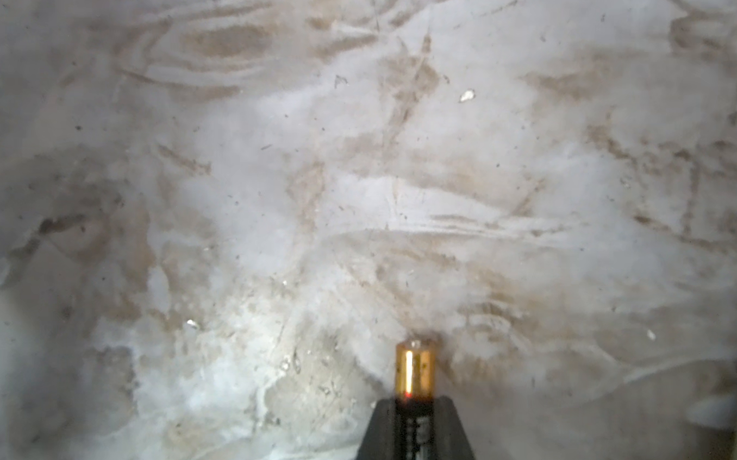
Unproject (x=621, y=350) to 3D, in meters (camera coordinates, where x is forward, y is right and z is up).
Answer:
(0.089, 0.066, -0.029)

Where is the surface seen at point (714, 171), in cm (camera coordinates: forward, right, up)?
(8.4, 9.1, 1.4)

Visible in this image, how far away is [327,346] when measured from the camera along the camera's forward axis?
10.6cm

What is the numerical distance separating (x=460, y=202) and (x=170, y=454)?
10.6 cm

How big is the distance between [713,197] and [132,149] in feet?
0.54

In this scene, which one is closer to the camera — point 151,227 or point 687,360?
point 687,360

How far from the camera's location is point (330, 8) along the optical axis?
108 mm

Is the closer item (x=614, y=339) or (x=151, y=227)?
(x=614, y=339)

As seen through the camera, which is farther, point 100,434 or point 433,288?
point 100,434

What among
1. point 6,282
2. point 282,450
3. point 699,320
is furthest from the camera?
point 6,282

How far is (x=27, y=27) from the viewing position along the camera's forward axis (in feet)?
0.43

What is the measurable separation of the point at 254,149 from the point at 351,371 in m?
0.07

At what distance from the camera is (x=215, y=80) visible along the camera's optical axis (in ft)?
0.38

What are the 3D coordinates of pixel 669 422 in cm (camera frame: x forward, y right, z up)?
(8.6, 7.7, -4.6)

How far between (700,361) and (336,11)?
5.25 inches

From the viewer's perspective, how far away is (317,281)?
0.353 ft

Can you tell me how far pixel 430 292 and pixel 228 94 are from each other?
81mm

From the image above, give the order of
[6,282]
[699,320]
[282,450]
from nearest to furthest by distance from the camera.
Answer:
[699,320]
[282,450]
[6,282]

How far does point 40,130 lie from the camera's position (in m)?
0.13

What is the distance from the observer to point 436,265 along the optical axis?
10.0 cm

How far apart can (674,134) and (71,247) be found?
177mm

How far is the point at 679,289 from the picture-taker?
0.282ft

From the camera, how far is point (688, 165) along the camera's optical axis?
0.09 m
